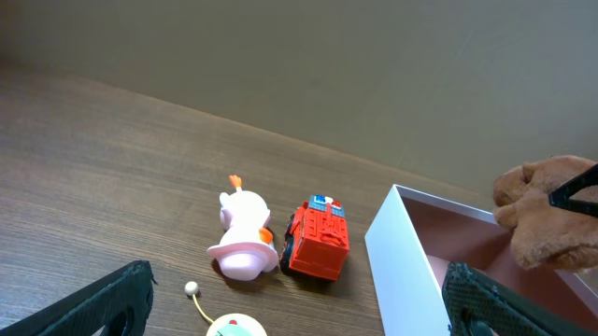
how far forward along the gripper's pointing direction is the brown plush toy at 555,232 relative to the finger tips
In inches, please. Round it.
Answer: Around 6 inches forward.
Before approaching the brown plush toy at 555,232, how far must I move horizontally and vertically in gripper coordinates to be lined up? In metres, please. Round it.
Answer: Move 0.23 metres to the right and 0.10 metres down.
